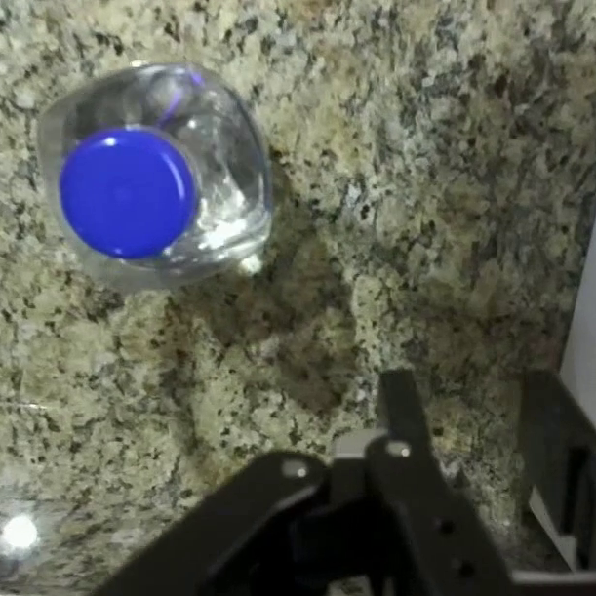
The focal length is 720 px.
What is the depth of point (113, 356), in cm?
35.4
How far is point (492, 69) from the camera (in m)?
0.335
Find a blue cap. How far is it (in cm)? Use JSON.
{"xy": [127, 178], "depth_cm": 16.3}
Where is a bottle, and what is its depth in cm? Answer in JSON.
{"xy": [152, 149], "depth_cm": 16.2}
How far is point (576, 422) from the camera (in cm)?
13.9
